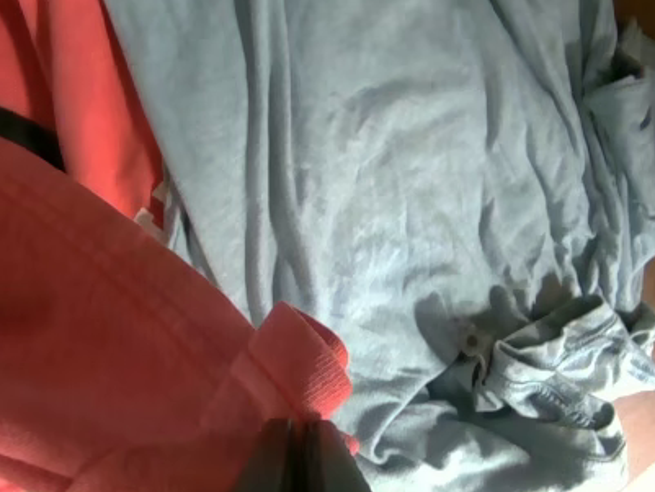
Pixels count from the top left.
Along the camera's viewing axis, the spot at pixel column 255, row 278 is 241 millimeters out.
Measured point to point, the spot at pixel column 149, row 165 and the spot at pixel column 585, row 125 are 257 millimeters apart.
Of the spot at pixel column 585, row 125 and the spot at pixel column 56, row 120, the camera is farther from the spot at pixel column 585, row 125.
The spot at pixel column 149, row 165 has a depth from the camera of 231 millimeters.
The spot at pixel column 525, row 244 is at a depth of 330 millimeters.
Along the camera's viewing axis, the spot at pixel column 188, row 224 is 235 millimeters out.
